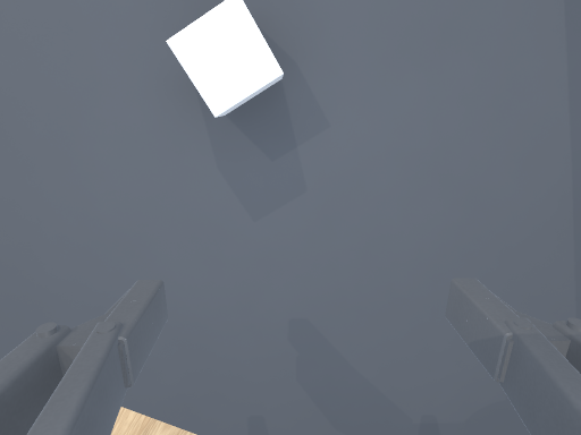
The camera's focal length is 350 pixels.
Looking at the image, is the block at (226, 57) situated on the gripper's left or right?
The block at (226, 57)? left.
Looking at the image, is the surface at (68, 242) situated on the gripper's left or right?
The surface at (68, 242)? left.
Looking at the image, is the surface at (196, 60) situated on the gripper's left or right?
The surface at (196, 60)? left.
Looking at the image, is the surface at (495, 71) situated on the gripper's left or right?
The surface at (495, 71)? right.
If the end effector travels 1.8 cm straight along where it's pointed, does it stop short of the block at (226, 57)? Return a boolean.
True
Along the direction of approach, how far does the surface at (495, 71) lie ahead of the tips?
Estimated 79 mm.
